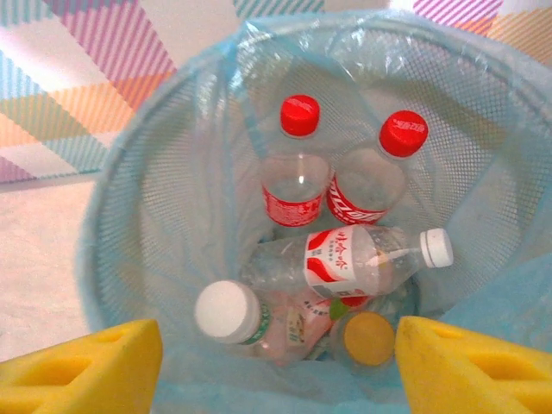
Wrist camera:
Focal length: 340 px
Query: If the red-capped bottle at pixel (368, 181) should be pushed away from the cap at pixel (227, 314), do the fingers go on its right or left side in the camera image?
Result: left
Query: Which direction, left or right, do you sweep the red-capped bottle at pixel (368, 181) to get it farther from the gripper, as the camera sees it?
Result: right
